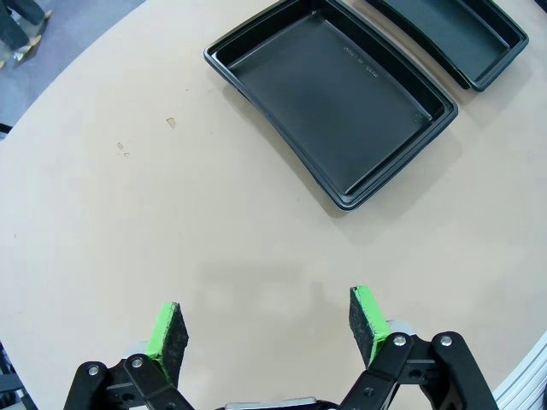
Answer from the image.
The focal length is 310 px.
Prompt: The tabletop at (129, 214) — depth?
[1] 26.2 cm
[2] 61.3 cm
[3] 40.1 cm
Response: 1

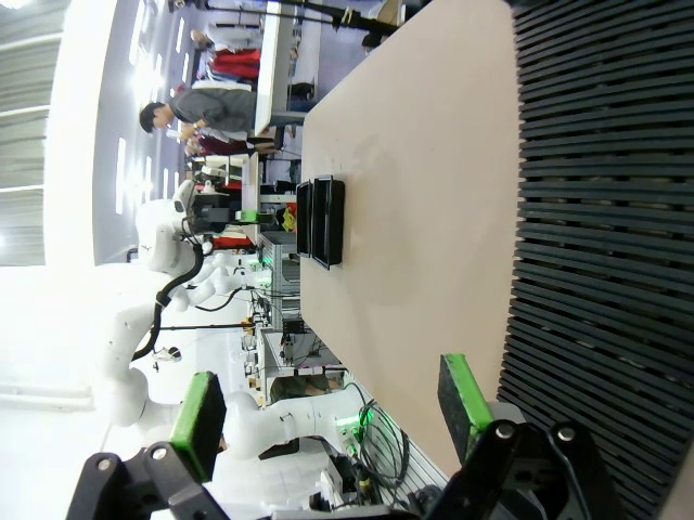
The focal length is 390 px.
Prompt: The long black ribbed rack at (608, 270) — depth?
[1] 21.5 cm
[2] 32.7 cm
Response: 1

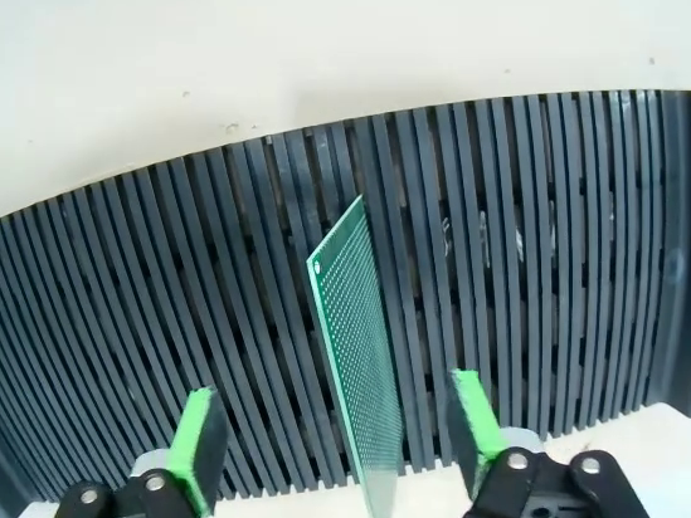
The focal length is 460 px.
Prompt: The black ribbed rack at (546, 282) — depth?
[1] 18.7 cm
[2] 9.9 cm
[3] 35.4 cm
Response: 1

